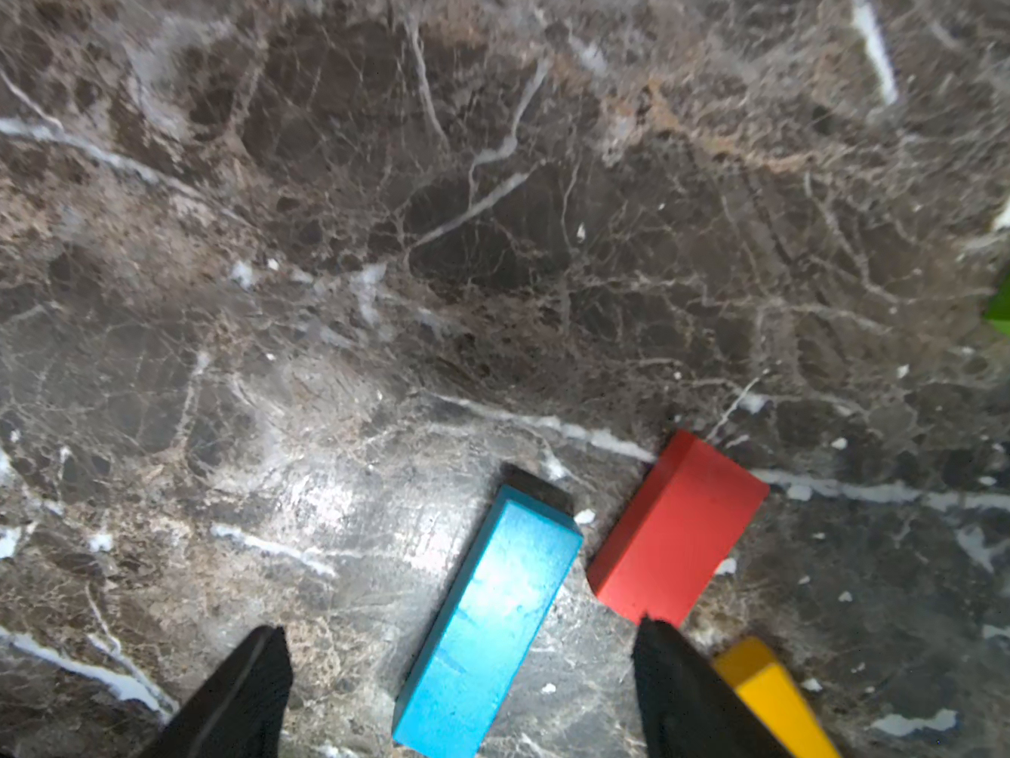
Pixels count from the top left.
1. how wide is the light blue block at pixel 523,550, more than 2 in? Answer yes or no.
No
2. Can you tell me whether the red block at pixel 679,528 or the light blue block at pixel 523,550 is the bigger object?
The light blue block
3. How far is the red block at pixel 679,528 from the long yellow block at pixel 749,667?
Approximately 2.4 in
